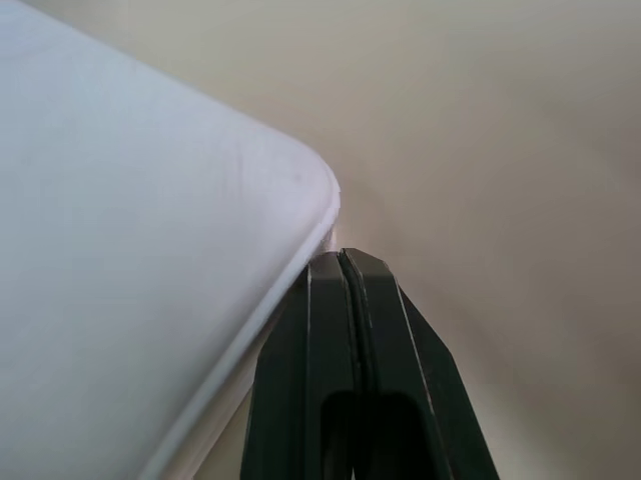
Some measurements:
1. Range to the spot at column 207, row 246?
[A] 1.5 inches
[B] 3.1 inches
B
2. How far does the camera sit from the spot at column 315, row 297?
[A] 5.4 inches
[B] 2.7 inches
B
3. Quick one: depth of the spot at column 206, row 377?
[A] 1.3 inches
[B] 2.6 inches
B
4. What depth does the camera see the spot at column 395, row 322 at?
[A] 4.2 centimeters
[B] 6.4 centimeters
B
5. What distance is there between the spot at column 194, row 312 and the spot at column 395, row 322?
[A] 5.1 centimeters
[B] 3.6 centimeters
B
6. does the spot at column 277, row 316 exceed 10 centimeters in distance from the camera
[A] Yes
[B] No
B
